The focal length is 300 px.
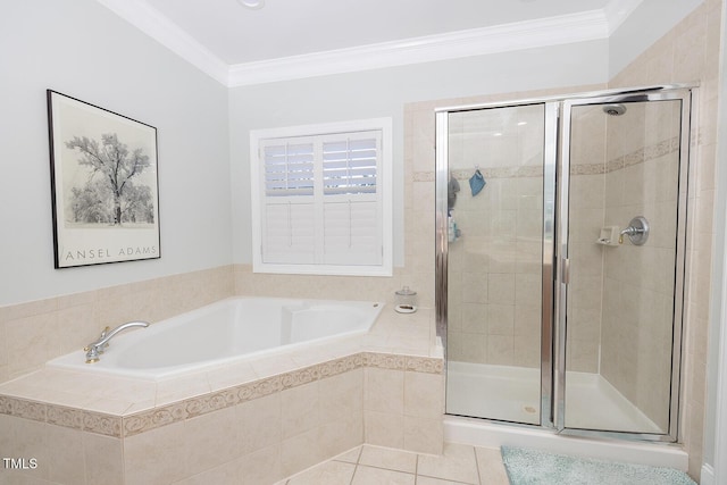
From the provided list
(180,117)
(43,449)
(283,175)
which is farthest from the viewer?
(283,175)

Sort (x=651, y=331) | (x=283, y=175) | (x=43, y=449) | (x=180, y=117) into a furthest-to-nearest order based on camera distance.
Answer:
1. (x=283, y=175)
2. (x=180, y=117)
3. (x=651, y=331)
4. (x=43, y=449)

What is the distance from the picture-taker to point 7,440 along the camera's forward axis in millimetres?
1168

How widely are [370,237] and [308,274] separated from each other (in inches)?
24.2

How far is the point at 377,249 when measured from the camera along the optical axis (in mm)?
2400

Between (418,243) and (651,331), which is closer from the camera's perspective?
(651,331)

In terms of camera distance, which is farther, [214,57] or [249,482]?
[214,57]

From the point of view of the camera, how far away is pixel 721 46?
1.22 m

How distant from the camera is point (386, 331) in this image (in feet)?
6.06

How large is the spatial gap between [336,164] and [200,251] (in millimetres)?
1258

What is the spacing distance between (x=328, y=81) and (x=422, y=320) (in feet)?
6.49

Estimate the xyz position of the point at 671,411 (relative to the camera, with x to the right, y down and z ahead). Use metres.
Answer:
(1.52, 0.83, 1.48)

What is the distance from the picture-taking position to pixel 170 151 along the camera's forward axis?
206cm

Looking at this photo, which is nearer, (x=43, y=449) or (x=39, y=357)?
(x=43, y=449)

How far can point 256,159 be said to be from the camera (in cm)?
257

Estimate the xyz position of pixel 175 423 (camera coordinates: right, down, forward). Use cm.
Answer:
(-71, 68, 113)

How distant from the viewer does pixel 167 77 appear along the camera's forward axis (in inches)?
79.9

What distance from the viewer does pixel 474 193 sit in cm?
194

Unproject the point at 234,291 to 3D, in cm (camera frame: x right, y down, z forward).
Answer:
(-114, 43, 267)

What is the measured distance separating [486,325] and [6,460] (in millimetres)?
2467

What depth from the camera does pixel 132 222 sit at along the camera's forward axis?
5.87ft

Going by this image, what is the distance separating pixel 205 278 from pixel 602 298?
9.19 ft

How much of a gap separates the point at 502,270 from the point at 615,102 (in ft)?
3.59
